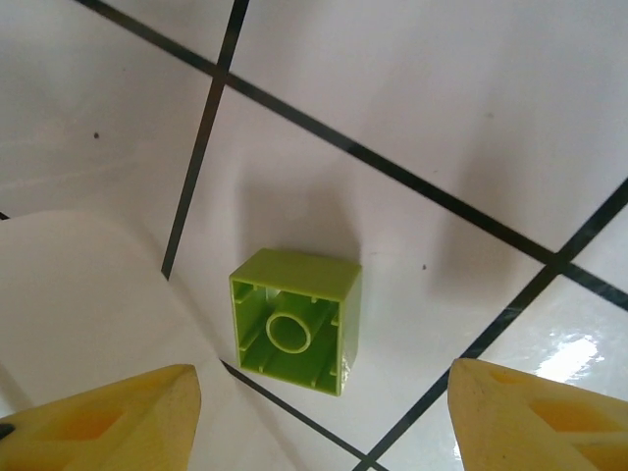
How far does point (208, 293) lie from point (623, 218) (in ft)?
0.399

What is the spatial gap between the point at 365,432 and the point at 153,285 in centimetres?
9.5

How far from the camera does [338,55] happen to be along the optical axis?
93mm

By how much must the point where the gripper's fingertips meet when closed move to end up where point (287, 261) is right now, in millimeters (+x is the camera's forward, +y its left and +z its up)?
(18, 9, 28)

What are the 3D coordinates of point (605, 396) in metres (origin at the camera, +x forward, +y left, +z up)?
(0.069, -0.053, -0.028)

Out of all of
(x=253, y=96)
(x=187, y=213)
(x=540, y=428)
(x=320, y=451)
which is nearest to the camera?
(x=540, y=428)

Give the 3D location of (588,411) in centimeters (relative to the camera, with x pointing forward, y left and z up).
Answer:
(6.7, -4.8, -3.0)

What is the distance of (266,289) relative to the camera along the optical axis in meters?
0.116

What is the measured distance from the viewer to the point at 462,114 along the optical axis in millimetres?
88

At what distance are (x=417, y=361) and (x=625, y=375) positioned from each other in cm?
5.2

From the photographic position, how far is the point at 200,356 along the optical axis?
0.496 ft

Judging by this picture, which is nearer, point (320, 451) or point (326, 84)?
point (326, 84)

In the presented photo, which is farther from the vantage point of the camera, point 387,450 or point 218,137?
point 387,450

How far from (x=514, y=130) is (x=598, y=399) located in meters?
0.056

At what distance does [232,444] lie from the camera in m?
0.162

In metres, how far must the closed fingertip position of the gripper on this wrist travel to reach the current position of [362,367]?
0.038

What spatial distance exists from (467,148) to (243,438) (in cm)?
14.2

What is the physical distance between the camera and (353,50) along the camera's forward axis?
3.60 inches

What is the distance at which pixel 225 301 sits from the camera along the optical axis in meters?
0.138

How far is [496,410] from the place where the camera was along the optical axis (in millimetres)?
70

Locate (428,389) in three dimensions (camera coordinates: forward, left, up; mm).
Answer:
(121, -36, -47)

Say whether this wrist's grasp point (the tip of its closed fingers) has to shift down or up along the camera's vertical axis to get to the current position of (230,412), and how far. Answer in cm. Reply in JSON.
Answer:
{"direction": "down", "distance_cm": 3.7}

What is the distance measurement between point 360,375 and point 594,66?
4.07 inches

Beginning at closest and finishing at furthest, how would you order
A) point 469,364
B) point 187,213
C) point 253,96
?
point 469,364, point 253,96, point 187,213

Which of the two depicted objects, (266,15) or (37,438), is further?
(266,15)

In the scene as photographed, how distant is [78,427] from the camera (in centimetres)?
7.1

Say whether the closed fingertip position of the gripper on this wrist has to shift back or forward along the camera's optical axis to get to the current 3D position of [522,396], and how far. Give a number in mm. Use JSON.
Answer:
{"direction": "back", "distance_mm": 23}
